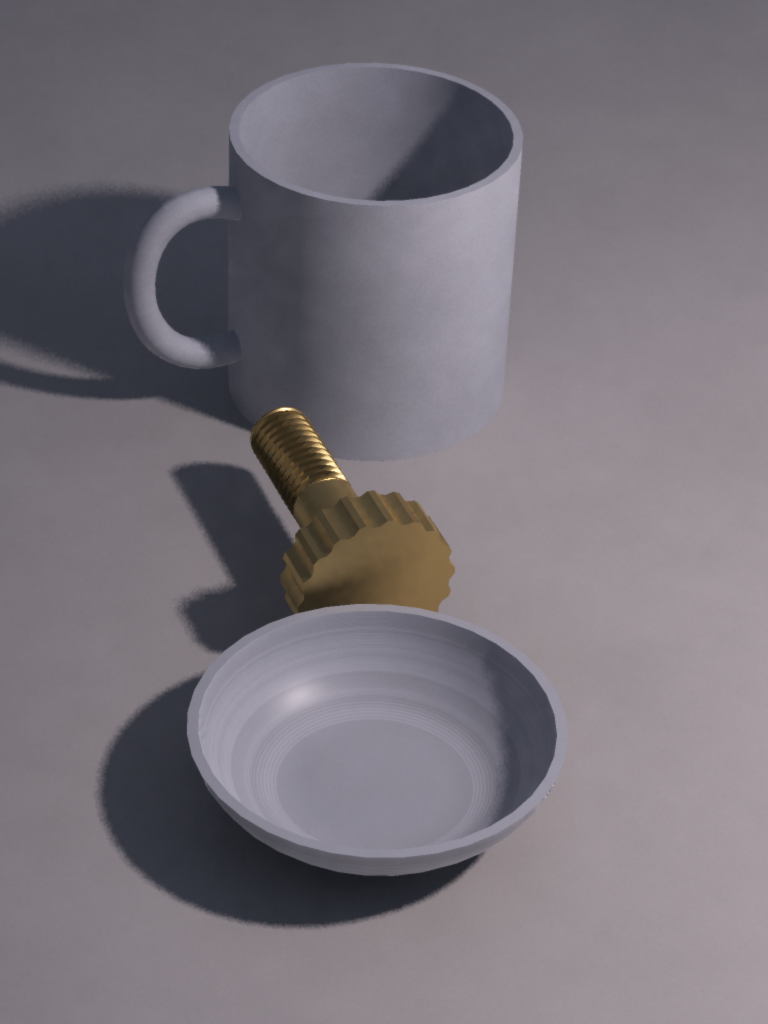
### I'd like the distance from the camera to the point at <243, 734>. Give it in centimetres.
72.3cm

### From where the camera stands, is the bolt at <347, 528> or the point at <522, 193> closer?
The bolt at <347, 528>

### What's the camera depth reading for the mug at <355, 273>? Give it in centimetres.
80.3cm

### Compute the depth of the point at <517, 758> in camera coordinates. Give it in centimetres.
71.9cm

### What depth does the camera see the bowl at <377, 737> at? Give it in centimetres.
73.3cm

